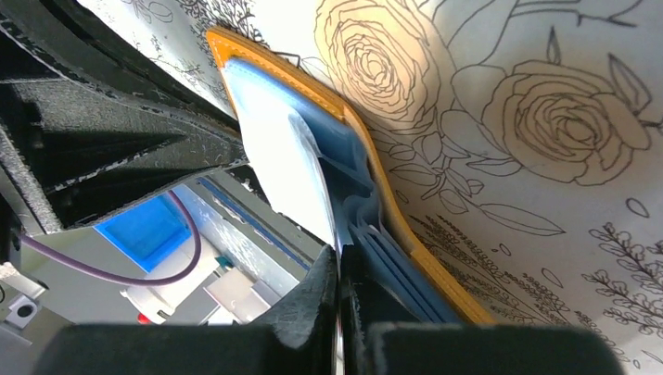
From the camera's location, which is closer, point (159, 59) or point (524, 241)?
point (524, 241)

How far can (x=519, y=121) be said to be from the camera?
7.5 centimetres

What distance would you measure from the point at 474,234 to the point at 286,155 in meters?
0.072

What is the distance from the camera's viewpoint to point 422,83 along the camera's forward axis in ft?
0.284

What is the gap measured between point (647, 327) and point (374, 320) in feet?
0.213

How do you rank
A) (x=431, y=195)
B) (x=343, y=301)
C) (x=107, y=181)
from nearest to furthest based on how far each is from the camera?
(x=343, y=301)
(x=431, y=195)
(x=107, y=181)

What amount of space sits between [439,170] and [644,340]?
6.3 centimetres

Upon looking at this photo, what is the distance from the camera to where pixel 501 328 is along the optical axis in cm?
3.3

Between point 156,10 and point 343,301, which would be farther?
point 156,10

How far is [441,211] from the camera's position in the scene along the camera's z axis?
116 millimetres

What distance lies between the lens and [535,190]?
8.4cm

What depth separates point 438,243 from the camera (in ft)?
0.429

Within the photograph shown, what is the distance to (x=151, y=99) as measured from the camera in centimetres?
13.2

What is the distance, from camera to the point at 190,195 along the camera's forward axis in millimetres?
452

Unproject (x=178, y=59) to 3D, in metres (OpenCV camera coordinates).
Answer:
(-0.069, -0.058, 0.184)

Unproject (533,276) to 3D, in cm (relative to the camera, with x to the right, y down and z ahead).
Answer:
(5.5, 2.4, 10.6)

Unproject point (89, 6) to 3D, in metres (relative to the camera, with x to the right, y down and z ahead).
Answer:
(-0.132, -0.099, 0.224)

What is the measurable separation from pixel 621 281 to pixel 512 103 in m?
0.048

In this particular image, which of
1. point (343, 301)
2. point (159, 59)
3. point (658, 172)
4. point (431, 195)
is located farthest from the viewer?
point (159, 59)

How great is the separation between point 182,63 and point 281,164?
74mm

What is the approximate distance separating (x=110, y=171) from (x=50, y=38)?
59 millimetres

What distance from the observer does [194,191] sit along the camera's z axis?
404mm

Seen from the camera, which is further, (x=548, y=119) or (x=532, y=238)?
(x=532, y=238)
